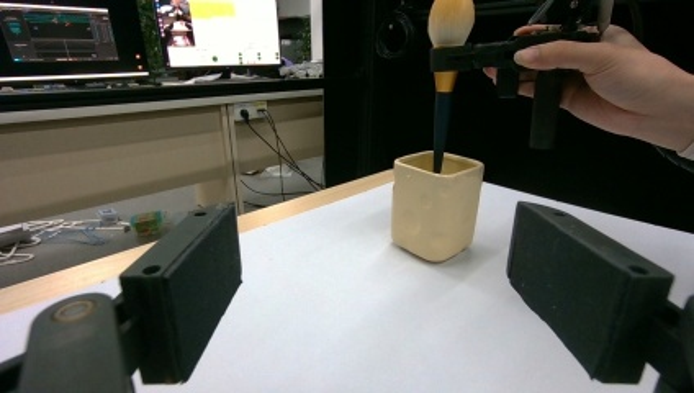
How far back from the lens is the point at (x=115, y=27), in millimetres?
Roughly 1547 millimetres from the viewpoint.
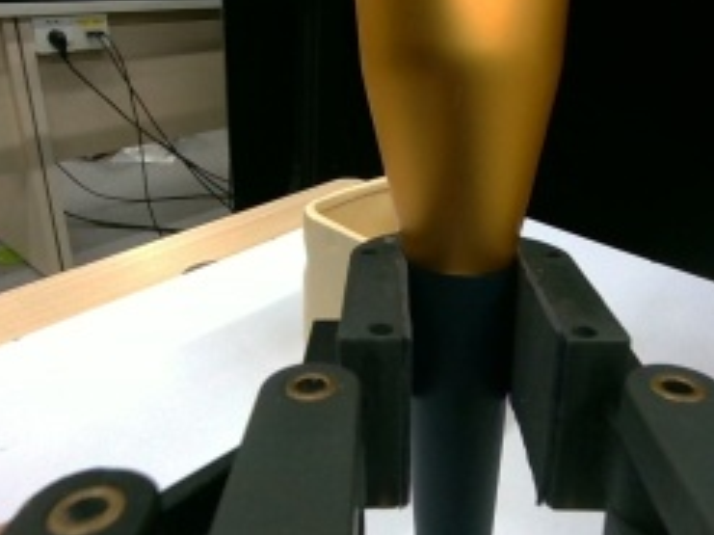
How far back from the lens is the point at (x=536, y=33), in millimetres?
Roughly 72 millimetres from the viewpoint.
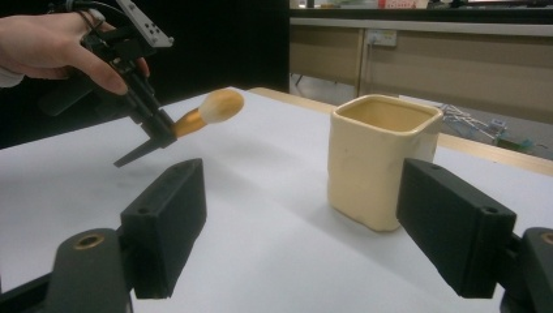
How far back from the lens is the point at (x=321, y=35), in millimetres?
Roughly 1787 millimetres from the viewpoint.
